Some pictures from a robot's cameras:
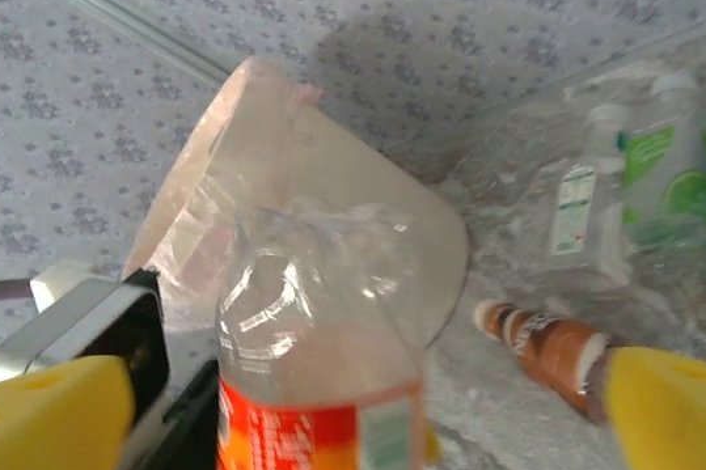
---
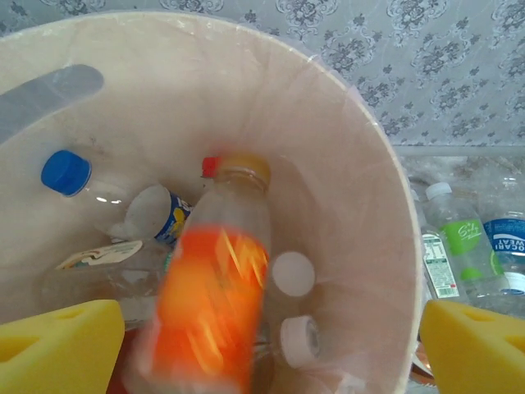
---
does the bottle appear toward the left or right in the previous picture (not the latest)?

Right

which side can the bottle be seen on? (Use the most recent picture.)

Left

